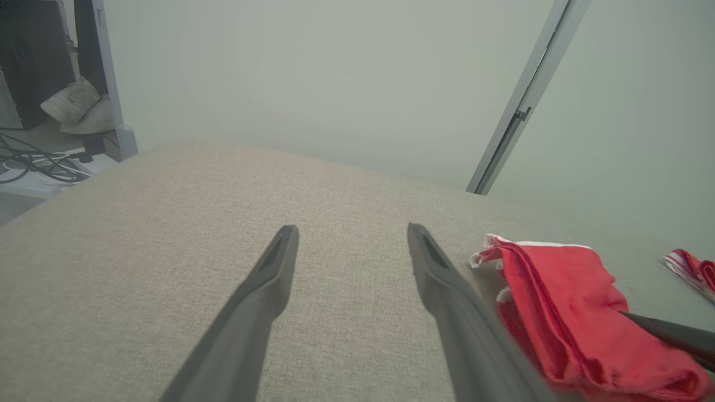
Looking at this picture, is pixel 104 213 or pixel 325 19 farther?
pixel 325 19

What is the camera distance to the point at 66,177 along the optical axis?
2.845 feet

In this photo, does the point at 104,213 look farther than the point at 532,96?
No

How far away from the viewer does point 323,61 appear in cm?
63.0

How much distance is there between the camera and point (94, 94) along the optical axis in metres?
1.13

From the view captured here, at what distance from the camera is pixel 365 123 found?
70.6cm

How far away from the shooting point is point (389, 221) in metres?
0.33

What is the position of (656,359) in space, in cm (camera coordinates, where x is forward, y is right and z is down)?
(17.8, 21.1, 10.2)

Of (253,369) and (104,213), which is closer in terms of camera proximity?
(253,369)

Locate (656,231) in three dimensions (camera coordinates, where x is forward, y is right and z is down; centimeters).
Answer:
(83.3, 96.5, 5.8)

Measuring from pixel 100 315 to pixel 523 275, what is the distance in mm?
311

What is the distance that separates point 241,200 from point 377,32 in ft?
1.68

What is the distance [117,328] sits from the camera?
6.93 inches

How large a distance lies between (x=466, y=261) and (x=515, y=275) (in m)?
0.07

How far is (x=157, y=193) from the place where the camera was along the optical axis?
0.986ft

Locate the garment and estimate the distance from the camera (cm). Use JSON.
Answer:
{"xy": [559, 301], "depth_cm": 19.0}

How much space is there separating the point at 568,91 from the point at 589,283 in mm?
648

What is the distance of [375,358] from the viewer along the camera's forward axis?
0.19 meters
